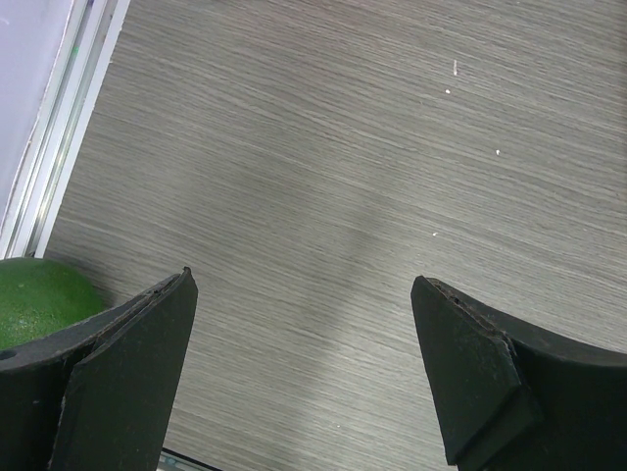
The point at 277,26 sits 10.8 inches from the camera.
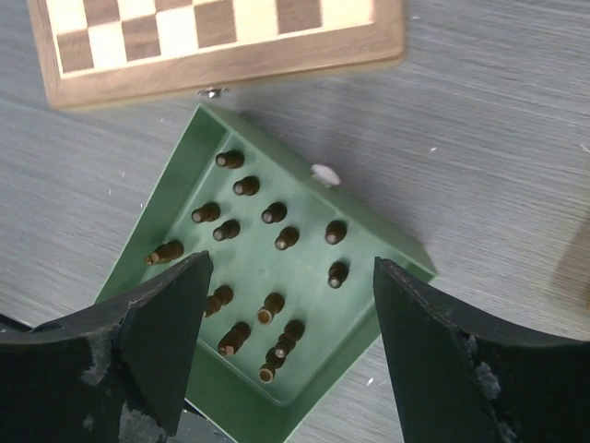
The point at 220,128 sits 11.0 inches from the camera.
